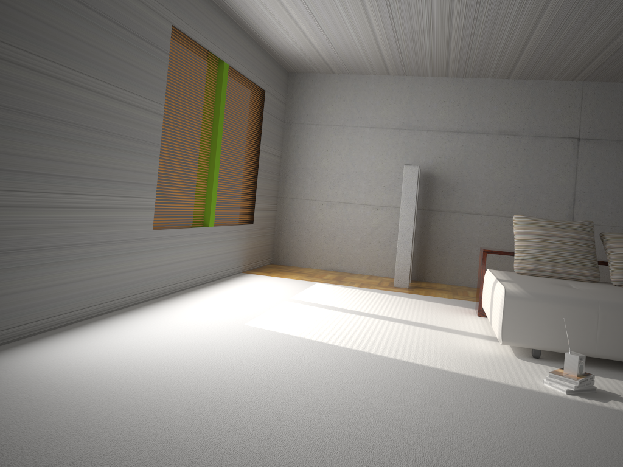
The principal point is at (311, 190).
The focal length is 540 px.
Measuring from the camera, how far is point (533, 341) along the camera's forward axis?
13.4 feet

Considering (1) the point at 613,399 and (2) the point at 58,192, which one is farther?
(2) the point at 58,192

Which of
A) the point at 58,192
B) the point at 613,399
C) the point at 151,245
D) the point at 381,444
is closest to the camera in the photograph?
the point at 381,444

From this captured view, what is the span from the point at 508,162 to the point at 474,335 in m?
3.93

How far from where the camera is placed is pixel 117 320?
421 cm

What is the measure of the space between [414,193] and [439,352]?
349cm

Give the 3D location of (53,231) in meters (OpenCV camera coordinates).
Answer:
(-1.78, 0.28, 3.70)

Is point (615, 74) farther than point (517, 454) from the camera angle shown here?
Yes

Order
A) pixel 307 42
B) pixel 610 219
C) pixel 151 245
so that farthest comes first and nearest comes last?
pixel 610 219 → pixel 307 42 → pixel 151 245

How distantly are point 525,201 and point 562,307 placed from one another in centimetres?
411

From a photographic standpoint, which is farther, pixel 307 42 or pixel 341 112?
pixel 341 112

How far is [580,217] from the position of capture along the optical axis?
772 centimetres

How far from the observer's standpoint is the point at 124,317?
4.33m

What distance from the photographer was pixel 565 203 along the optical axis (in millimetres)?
7776

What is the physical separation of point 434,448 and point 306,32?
5.30m

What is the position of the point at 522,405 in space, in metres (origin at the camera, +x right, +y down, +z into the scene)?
(1.21, 1.23, 3.08)

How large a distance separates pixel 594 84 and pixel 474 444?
22.3 feet

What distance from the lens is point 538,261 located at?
5297 mm

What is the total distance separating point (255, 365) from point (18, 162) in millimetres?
1948

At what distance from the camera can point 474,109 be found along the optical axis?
26.6ft

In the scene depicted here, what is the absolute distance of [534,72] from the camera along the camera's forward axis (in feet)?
24.7

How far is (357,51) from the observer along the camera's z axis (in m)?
7.28

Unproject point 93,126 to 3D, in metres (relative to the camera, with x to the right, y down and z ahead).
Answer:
(-1.63, -0.48, 4.04)
